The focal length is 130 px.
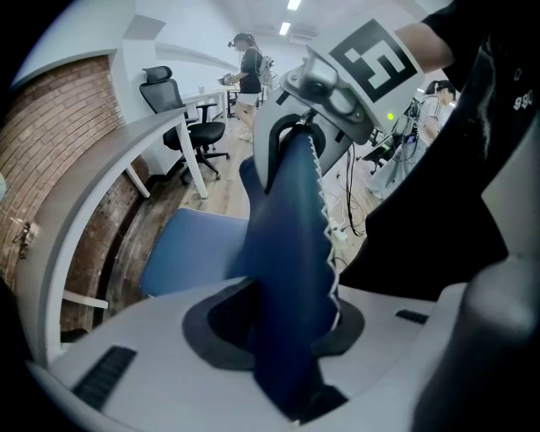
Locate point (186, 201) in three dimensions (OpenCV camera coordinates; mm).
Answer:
(-750, -125, 1041)

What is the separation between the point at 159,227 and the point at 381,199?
2.372 m

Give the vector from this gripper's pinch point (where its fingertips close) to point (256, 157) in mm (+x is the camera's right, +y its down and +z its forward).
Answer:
(-21, -115, 19)

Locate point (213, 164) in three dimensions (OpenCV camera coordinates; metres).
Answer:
(-0.658, -0.589, 1.368)

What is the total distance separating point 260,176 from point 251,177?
0.119 feet

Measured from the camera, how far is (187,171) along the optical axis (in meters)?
1.159

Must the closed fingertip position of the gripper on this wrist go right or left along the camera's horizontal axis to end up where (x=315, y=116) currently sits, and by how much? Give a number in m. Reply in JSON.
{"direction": "right", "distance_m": 0.040}

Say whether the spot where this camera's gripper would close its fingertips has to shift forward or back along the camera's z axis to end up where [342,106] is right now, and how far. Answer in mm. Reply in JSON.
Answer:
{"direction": "back", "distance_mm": 19}

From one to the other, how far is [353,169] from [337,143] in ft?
6.341

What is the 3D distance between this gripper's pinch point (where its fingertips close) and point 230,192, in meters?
1.117

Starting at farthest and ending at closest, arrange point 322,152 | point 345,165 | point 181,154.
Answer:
point 345,165 > point 181,154 > point 322,152

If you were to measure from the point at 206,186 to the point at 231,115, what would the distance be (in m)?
2.509

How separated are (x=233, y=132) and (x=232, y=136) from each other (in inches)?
6.09

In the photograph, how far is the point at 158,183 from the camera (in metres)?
1.136

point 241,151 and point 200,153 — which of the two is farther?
point 241,151

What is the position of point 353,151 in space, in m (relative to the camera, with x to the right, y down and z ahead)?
(1.517, -1.137, 1.885)

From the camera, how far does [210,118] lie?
1261mm

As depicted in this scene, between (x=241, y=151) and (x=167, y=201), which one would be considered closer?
(x=167, y=201)

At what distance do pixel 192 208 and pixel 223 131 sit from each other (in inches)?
31.24

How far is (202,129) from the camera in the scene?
979mm

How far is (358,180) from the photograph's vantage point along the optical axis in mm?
1428

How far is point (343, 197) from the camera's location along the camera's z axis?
1208 millimetres

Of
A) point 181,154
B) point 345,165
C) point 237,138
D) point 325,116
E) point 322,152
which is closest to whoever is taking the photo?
point 325,116

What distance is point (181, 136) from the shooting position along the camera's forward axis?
2.036 feet

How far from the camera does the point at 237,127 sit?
83.61 inches

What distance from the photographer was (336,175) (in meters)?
1.427
